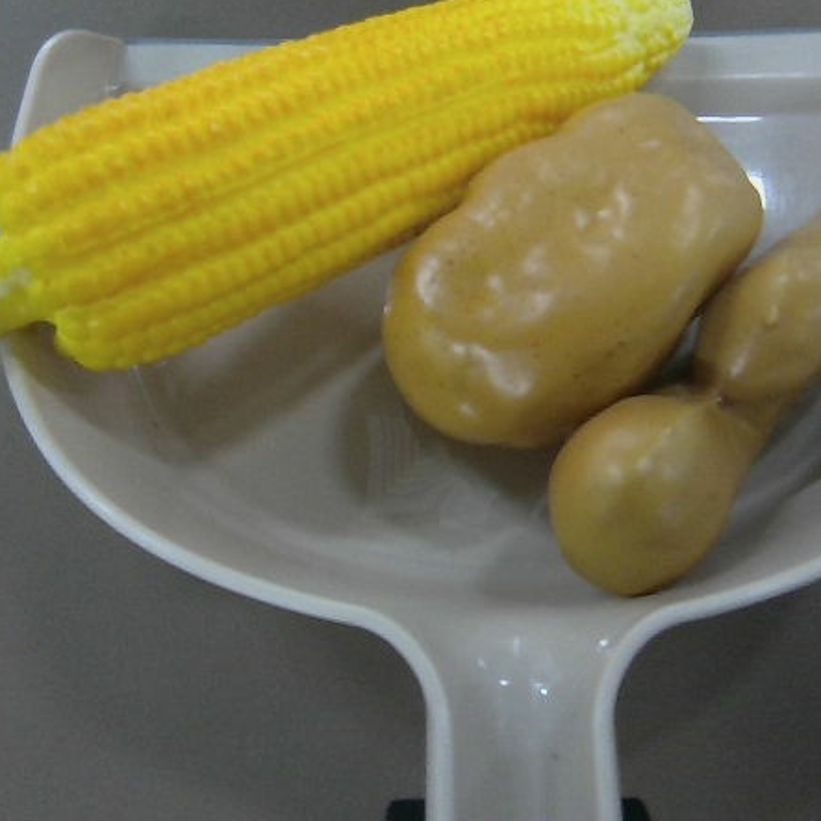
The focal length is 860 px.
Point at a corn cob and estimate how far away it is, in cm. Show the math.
Pixel: (201, 199)
Endpoints: (229, 59), (319, 285)
Apparent size = √((319 − 229)² + (285 − 59)²) = 243 px
True size ≈ 5.0 cm
Distance from the camera = focal length × true size ÷ apparent size = 860 × 5.0 ÷ 243 = 17.7 cm
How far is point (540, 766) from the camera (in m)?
0.138
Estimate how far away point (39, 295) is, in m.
0.169
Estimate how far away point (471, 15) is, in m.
0.193
